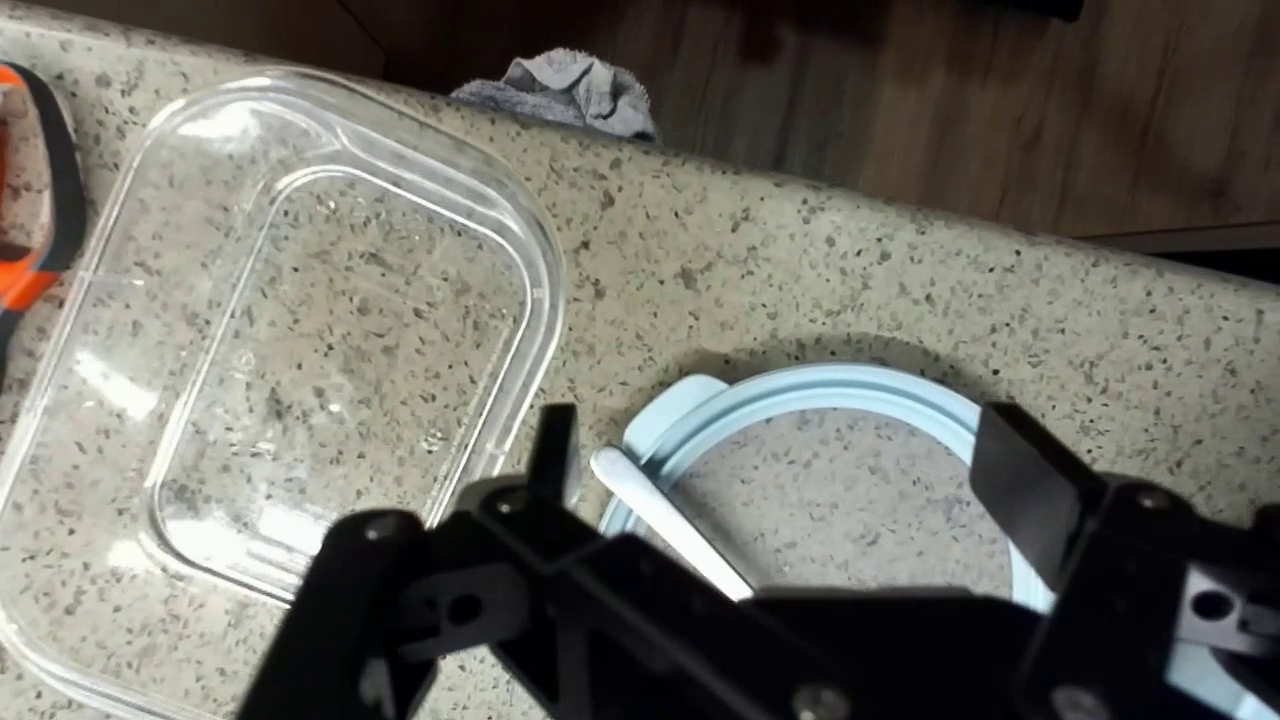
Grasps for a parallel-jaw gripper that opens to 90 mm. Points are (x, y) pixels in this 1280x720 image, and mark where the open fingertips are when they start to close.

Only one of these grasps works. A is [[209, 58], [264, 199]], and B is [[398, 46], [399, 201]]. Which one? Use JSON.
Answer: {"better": "A", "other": "misses"}

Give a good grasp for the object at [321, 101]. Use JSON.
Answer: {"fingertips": [[265, 55], [301, 149]]}

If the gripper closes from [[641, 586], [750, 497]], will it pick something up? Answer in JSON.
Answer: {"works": true}

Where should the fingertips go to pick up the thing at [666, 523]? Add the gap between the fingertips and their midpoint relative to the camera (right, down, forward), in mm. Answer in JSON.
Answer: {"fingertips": [[706, 589], [720, 358]], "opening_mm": 89, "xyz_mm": [26, 43, 278]}

